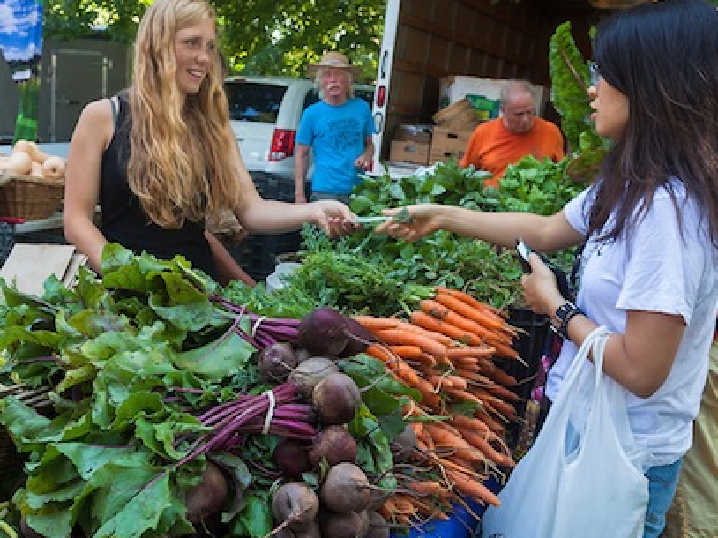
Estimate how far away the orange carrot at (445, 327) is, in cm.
257.2
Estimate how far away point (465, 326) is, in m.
2.61
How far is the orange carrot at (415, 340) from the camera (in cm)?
238.7
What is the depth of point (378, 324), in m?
2.45
